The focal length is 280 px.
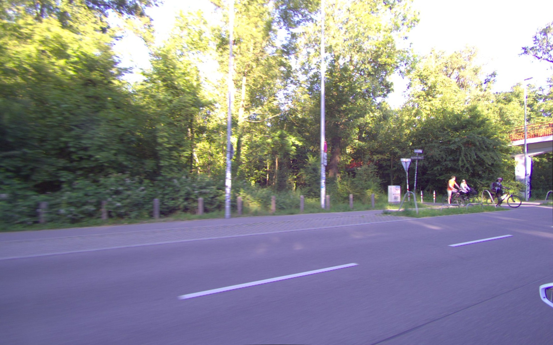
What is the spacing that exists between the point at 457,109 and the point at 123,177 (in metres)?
26.0

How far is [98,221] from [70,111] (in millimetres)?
3892

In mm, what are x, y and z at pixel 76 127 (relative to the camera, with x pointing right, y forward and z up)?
(-7061, 9894, 1576)

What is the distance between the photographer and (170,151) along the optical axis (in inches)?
489

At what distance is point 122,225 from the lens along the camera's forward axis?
8614mm

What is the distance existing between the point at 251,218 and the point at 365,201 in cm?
1066

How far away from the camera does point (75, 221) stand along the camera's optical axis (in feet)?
29.7

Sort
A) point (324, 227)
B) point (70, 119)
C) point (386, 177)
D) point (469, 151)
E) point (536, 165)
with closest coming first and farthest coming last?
point (324, 227), point (70, 119), point (469, 151), point (386, 177), point (536, 165)

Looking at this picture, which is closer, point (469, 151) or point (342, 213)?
point (342, 213)

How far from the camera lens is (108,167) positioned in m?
10.3

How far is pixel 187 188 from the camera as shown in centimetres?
1126

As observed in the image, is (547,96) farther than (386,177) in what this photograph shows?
Yes

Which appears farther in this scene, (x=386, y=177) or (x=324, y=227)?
(x=386, y=177)

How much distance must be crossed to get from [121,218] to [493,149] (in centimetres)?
2669

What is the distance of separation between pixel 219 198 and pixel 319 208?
16.9ft

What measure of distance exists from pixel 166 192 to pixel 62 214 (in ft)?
10.8

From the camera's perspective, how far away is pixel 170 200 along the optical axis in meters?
11.0

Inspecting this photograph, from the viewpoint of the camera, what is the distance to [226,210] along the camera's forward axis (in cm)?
1082

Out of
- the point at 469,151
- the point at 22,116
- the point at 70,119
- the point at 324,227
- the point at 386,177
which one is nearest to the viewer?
the point at 324,227

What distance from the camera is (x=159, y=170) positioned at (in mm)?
12994

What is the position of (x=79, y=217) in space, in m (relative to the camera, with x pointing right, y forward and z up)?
(-6.42, 9.12, -1.32)

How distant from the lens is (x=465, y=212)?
40.7 feet

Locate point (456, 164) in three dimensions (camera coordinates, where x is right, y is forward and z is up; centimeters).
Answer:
(1521, 2427, 83)
